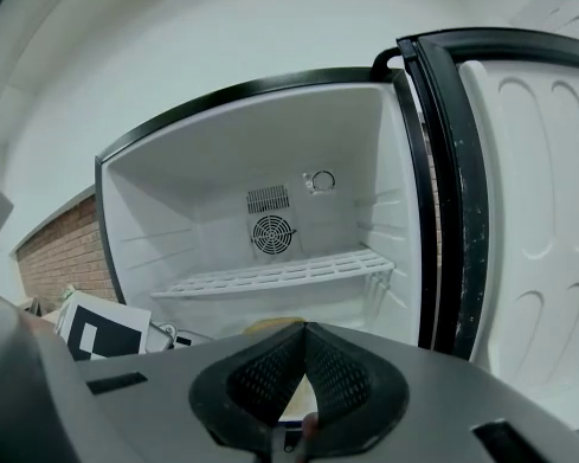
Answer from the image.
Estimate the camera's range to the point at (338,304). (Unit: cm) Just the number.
38.3
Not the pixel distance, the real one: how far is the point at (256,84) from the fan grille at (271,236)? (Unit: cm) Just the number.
27.7
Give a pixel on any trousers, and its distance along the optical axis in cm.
not in frame
